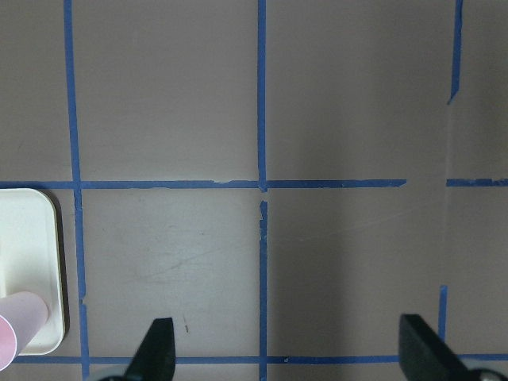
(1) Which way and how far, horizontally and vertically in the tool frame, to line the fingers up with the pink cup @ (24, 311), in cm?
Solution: Left by 29 centimeters, down by 12 centimeters.
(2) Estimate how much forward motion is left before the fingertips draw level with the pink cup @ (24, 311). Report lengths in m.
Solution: Approx. 0.27 meters.
